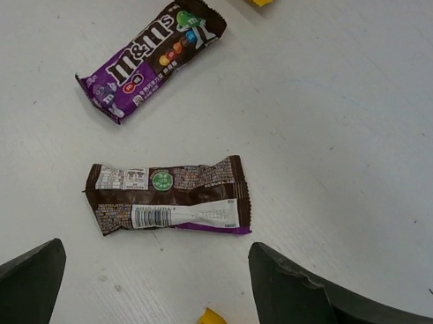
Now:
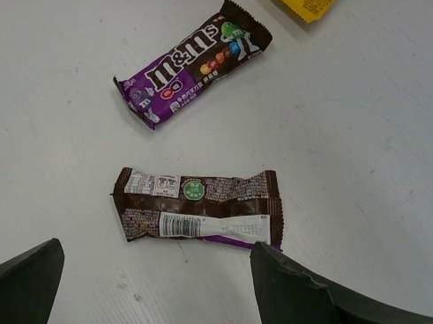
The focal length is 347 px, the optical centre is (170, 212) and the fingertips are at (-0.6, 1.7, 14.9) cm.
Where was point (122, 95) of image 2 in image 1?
[85, 92]
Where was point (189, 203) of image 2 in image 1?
[158, 194]
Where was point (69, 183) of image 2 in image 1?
[42, 184]
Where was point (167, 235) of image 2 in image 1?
[141, 226]
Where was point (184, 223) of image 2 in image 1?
[156, 213]
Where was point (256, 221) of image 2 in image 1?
[223, 206]
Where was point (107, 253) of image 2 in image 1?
[85, 248]
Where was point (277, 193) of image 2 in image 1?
[242, 177]
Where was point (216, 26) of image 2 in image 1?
[171, 16]
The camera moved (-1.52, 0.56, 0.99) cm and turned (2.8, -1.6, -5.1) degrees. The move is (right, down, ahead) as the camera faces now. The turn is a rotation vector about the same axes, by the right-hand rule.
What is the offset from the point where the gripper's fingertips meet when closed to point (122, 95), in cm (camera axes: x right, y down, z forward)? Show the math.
Same point in image 1: (85, 92)
Lens distortion: small
Without the rotation = (85, 92) rotated by (-2.8, 1.6, 5.1) degrees = (106, 105)
Shift in x = 106 − 122 = -16 px
Pixels from centre = 106 − 170 = -64 px
Depth = (focal length × move right − pixels from centre × move ahead) ÷ shift = (347 × (-1.52) − (-64) × 0.99) ÷ (-16) = (-527.44 − (-63.36)) ÷ (-16) = -464.08 ÷ (-16) = 29.0 cm
Right of the camera = (x − centre x) × depth ÷ focal length = (122 − 170) × 29.0 ÷ 347 = -4.0 cm
Down from the camera = (y − centre y) × depth ÷ focal length = (95 − 212) × 29.0 ÷ 347 = -9.8 cm
From the fingertips = (right, down, depth) − fingertips = (-4.0, -9.8, 29.0) − (-0.6, 1.7, 14.9) = (-3.4, -11.5, 14.1) cm
Would the fingertips close on that exact spot? no
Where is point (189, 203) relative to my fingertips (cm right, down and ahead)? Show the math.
Same point in image 1: (158, 194)
Lens distortion: small
Without the rotation = (158, 194) rotated by (-2.8, 1.6, 5.1) degrees = (169, 210)
Shift in x = 169 − 189 = -20 px
Pixels from centre = 169 − 170 = -1 px
Depth = (focal length × move right − pixels from centre × move ahead) ÷ shift = (347 × (-1.52) − (-1) × 0.99) ÷ (-20) = (-527.44 − (-0.99)) ÷ (-20) = -526.45 ÷ (-20) = 26.3 cm
Right of the camera = (x − centre x) × depth ÷ focal length = (189 − 170) × 26.3 ÷ 347 = 1.4 cm
Down from the camera = (y − centre y) × depth ÷ focal length = (203 − 212) × 26.3 ÷ 347 = -0.7 cm
From the fingertips = (right, down, depth) − fingertips = (1.4, -0.7, 26.3) − (-0.6, 1.7, 14.9) = (2.0, -2.4, 11.4) cm
Would the fingertips close on that exact spot? no
